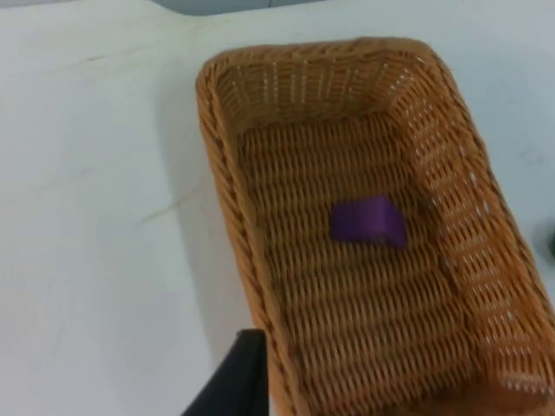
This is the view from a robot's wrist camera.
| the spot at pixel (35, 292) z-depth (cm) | 35 |
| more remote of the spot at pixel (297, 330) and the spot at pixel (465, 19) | spot at pixel (465, 19) |
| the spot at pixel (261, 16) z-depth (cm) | 47 |
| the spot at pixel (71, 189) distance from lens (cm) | 38 |
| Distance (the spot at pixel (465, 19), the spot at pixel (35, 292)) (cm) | 46 |
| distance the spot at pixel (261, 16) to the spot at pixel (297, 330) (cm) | 28 |
